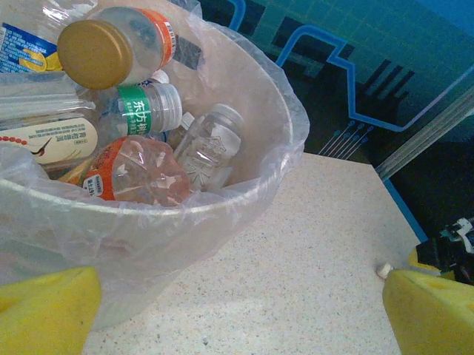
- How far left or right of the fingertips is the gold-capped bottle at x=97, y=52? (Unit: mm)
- Left 86 mm.
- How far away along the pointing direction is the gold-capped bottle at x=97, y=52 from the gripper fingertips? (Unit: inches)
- Approximately 4.6 in.
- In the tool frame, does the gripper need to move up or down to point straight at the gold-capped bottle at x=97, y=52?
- Up.
